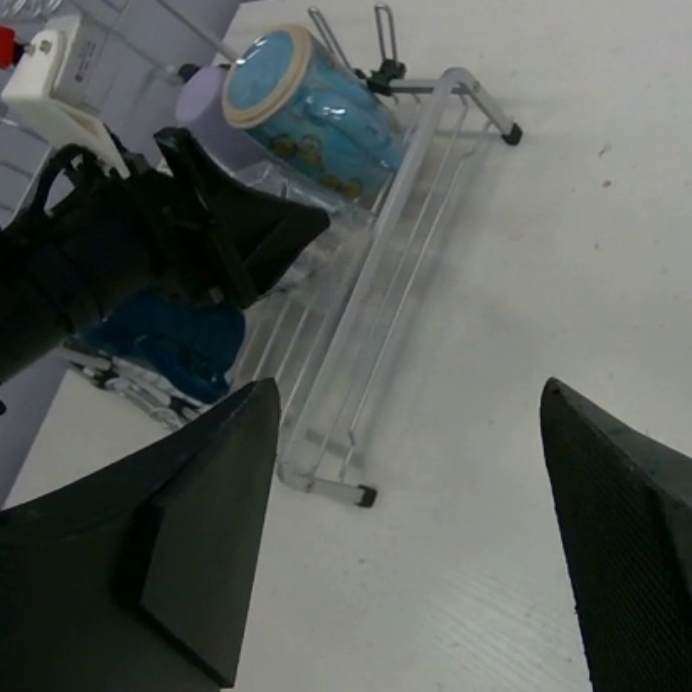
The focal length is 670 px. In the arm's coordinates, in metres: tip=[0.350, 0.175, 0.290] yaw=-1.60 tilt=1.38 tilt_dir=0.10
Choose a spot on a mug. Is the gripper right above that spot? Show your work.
Mug: at (292, 95)
Where the gripper would land: (688, 521)
Error right in the picture ≈ -0.164 m
Error up in the picture ≈ 0.258 m
Picture right, in the arm's axes = (cos(yaw), sin(yaw)) = (cos(-1.60), sin(-1.60)) = (-0.029, -1.000)
Picture up, in the arm's axes = (-sin(yaw), cos(yaw)) = (1.000, -0.029)
Move = error right · picture right + error up · picture up = -0.164 · (-0.029, -1.000) + 0.258 · (1.000, -0.029) = (0.263, 0.157) m
New position = tip + move = (0.350, 0.175) + (0.263, 0.157) = (0.613, 0.332) m
Length of the move = √(0.263² + 0.157²) = 0.306 m
Lined up (within 0.02 m)? 0.306 ≥ 0.02, so no
